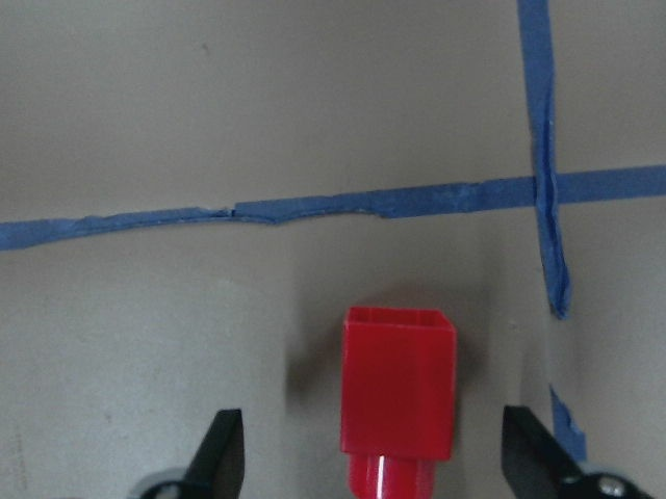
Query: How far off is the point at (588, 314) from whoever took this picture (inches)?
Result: 6.4 inches
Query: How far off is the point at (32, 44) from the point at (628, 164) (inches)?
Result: 8.3 inches
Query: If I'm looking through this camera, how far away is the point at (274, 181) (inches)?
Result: 6.6 inches
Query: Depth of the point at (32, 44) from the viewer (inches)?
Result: 6.9 inches
